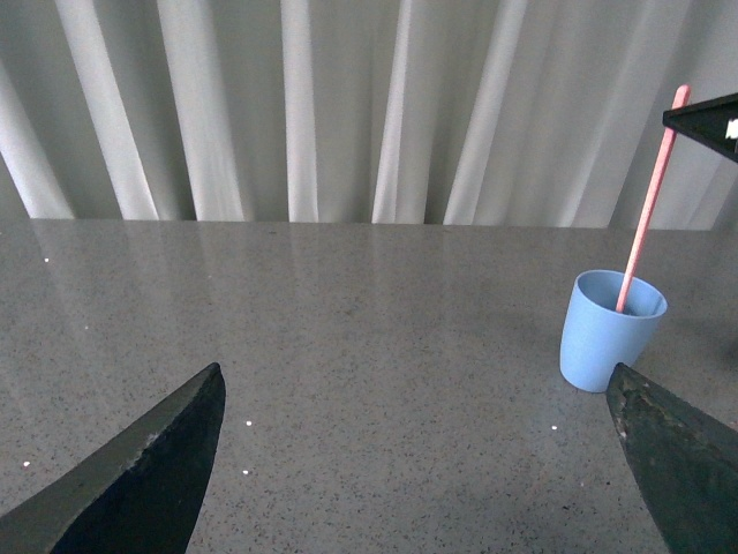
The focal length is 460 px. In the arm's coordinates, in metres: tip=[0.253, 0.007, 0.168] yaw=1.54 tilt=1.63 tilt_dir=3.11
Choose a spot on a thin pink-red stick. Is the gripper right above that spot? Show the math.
Thin pink-red stick: pixel (683, 92)
Going straight down, the gripper lands: below the picture
Error right in the picture ≈ 0.206 m
Error up in the picture ≈ 0.256 m
Picture right, in the arm's axes = (cos(yaw), sin(yaw)) = (cos(1.54), sin(1.54)) = (0.031, 1.000)
Picture up, in the arm's axes = (-sin(yaw), cos(yaw)) = (-1.000, 0.031)
Move = error right × picture right + error up × picture up = 0.206 × (0.031, 1.000) + 0.256 × (-1.000, 0.031) = (-0.250, 0.214) m
New position = tip + move = (0.253, 0.007) + (-0.250, 0.214) = (0.003, 0.221) m
Distance to move = √((-0.250)² + 0.214²) = 0.329 m
Lined up (within 0.02 m)? 0.329 ≥ 0.02, so no
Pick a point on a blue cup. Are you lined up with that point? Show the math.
Blue cup: pixel (601, 337)
Going straight down, the gripper lands: below the picture
Error right in the picture ≈ 0.199 m
Error up in the picture ≈ 0.255 m
Picture right, in the arm's axes = (cos(yaw), sin(yaw)) = (cos(1.54), sin(1.54)) = (0.031, 1.000)
Picture up, in the arm's axes = (-sin(yaw), cos(yaw)) = (-1.000, 0.031)
Move = error right × picture right + error up × picture up = 0.199 × (0.031, 1.000) + 0.255 × (-1.000, 0.031) = (-0.249, 0.207) m
New position = tip + move = (0.253, 0.007) + (-0.249, 0.207) = (0.004, 0.214) m
Distance to move = √((-0.249)² + 0.207²) = 0.324 m
Lined up (within 0.02 m)? 0.324 ≥ 0.02, so no
